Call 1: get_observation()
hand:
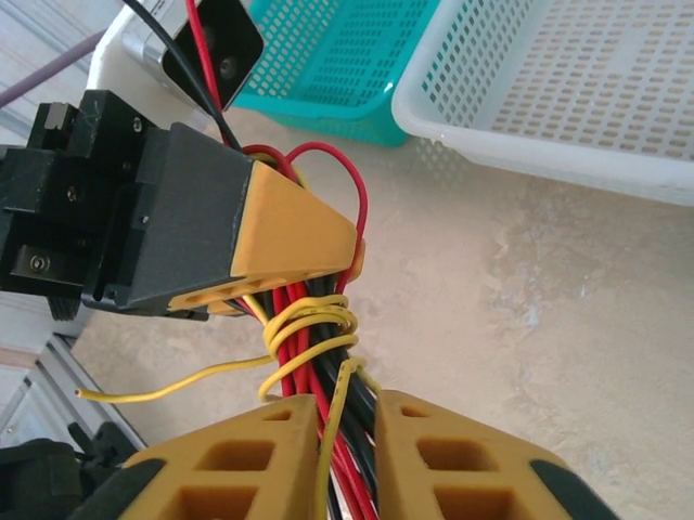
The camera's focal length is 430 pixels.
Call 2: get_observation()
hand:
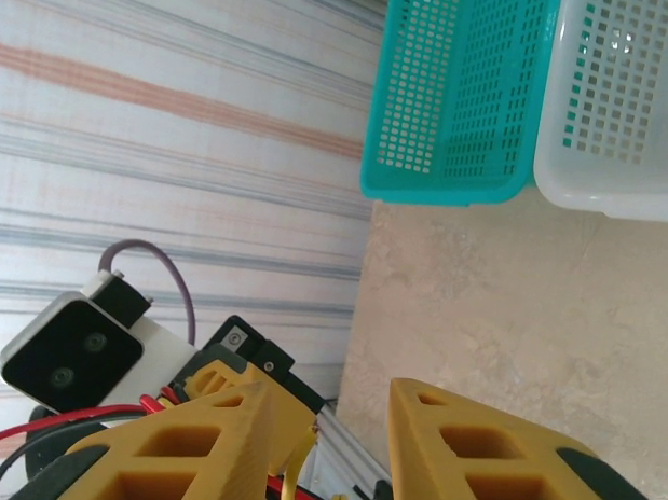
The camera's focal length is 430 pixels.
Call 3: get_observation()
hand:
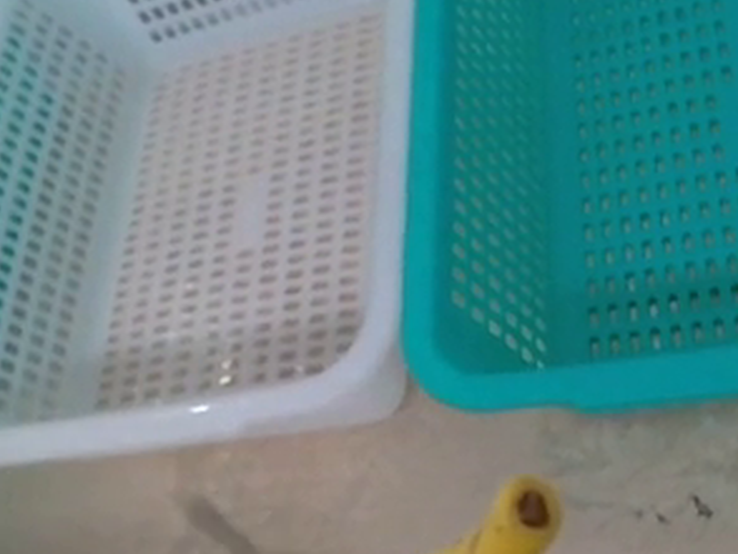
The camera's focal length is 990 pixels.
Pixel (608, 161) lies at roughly 48 cm from the camera.
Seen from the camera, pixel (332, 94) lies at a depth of 58 cm.
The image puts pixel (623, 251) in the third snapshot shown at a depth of 46 cm.
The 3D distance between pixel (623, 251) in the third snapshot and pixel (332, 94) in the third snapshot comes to 21 cm.
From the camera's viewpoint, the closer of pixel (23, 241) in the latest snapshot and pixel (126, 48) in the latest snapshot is pixel (23, 241) in the latest snapshot.
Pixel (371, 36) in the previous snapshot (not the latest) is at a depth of 75 cm.
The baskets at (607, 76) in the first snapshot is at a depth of 38 cm.
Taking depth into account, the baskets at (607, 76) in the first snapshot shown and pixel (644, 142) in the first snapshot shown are 8 cm apart.
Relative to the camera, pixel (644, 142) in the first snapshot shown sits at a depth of 34 cm.
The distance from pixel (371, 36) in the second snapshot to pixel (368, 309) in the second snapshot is 48 cm.
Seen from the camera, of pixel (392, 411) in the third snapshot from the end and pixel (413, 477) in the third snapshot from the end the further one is pixel (392, 411) in the third snapshot from the end.
